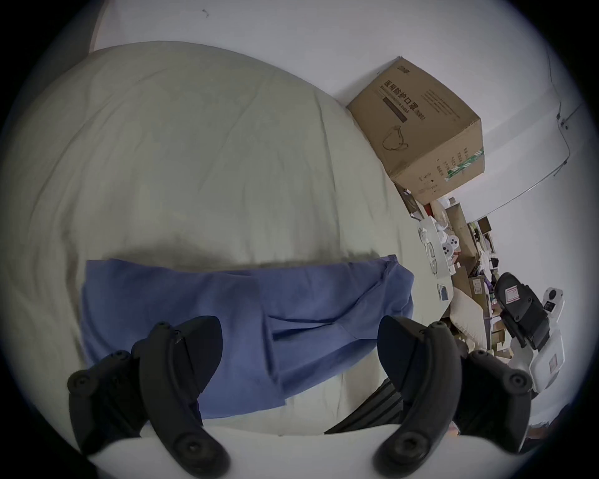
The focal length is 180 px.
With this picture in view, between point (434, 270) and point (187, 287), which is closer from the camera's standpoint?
point (187, 287)

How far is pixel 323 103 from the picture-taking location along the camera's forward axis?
60.0 centimetres

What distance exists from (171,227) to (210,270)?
6.0 centimetres

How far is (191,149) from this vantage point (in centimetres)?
19.0

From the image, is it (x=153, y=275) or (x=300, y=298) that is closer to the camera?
(x=153, y=275)

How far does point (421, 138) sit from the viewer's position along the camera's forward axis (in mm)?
533

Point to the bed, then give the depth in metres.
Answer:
(193, 162), 0.187 metres

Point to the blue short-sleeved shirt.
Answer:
(245, 328)

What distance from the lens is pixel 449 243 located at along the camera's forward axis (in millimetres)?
636

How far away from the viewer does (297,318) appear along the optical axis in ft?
0.591

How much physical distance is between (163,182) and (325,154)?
1.118 ft

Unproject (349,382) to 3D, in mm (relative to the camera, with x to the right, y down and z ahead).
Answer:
(71, 203, 193)

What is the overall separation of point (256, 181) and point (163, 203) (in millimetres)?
127

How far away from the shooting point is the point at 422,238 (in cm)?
61.5

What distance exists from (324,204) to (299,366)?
0.811 feet

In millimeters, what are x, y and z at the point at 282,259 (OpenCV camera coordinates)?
(-20, 23, 213)

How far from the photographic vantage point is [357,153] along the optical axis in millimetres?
522

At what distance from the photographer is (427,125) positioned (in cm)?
50.0

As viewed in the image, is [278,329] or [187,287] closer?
[187,287]
